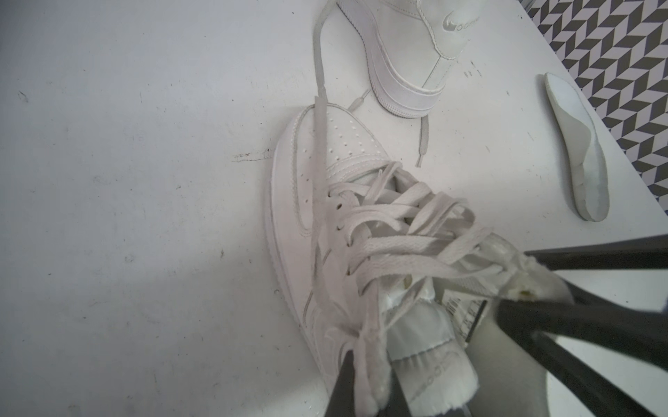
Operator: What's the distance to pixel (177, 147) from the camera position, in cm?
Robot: about 18.9 cm
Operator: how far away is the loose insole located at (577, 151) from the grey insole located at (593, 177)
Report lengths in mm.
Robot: about 43 mm
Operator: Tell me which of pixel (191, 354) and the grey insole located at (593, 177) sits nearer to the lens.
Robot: pixel (191, 354)
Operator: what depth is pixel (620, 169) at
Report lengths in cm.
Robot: about 40.7 cm
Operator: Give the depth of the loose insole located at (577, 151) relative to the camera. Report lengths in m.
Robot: about 0.354 m
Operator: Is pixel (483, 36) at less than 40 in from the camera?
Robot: yes
